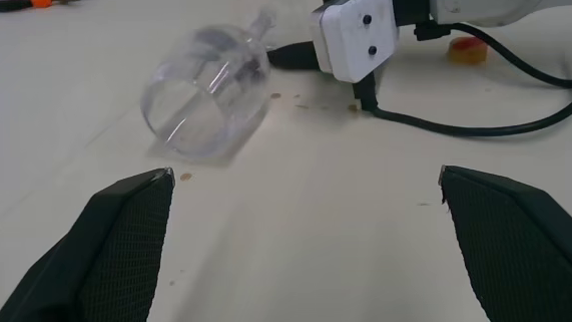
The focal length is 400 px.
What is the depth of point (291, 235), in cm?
21.5
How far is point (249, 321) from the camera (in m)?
0.178
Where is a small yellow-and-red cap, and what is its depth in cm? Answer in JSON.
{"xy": [469, 50], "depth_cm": 32.4}
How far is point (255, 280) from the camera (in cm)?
19.4
